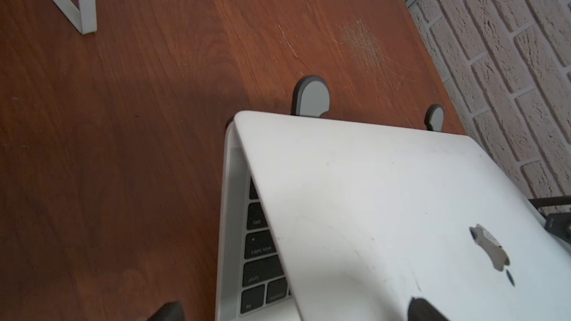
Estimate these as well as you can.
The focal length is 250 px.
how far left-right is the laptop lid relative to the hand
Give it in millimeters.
right: 44mm
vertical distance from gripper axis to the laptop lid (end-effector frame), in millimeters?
up: 10mm
